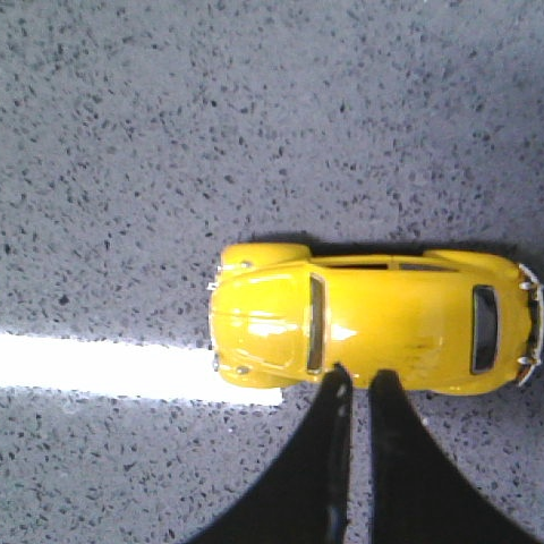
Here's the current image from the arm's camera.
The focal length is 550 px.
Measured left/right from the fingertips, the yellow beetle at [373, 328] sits 0.5 centimetres to the right.
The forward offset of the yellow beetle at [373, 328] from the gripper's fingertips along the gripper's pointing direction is 4.5 centimetres.
